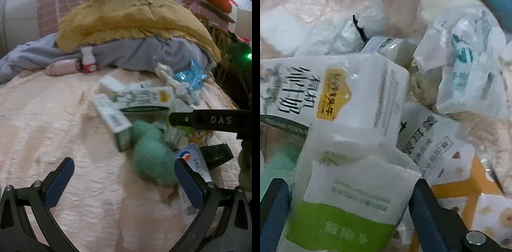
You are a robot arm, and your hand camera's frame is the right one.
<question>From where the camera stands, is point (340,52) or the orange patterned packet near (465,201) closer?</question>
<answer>The orange patterned packet near (465,201).</answer>
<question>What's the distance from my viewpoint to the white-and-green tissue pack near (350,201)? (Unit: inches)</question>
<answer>Around 4.2 inches.</answer>
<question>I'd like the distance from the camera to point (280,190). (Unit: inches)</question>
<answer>Around 4.1 inches.</answer>
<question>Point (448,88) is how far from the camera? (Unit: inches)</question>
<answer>Around 4.7 inches.</answer>
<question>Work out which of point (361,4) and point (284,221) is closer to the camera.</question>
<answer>Point (284,221).</answer>
